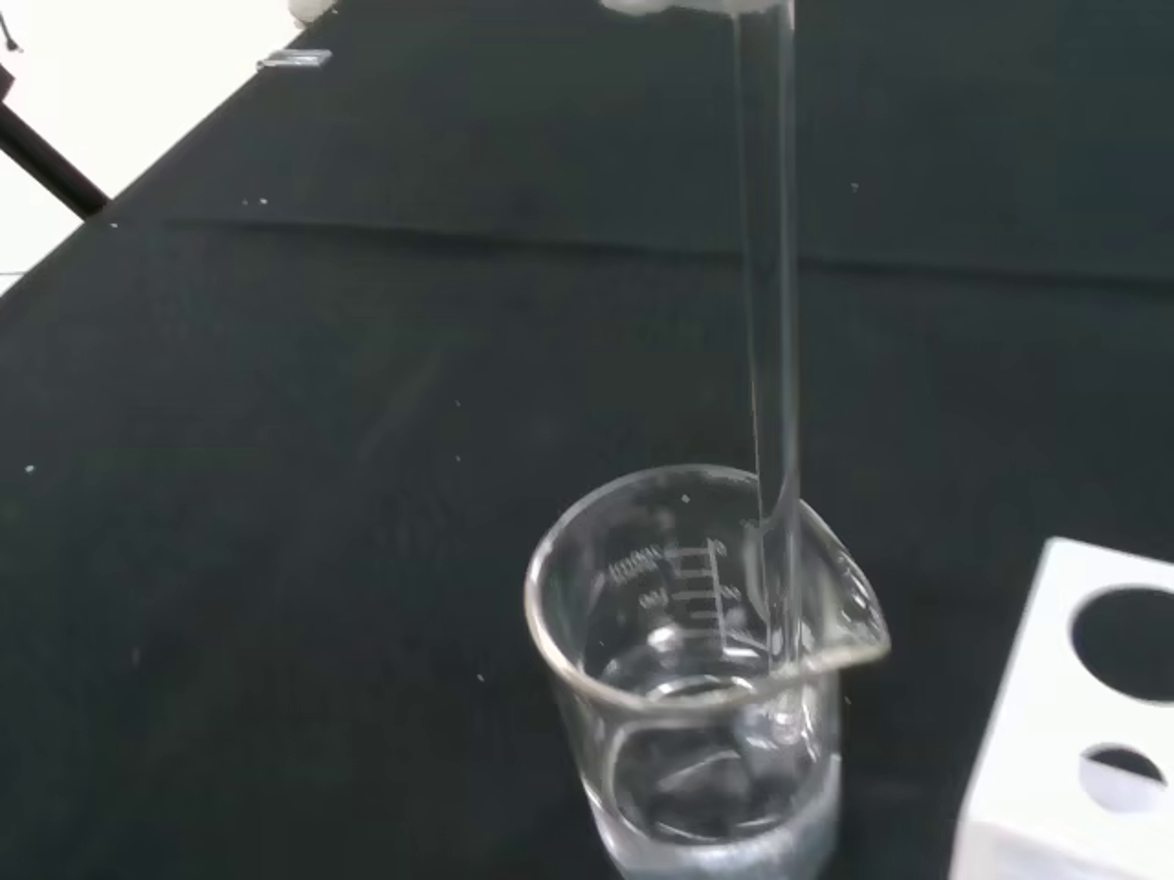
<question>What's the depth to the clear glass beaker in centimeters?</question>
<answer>24.7 cm</answer>
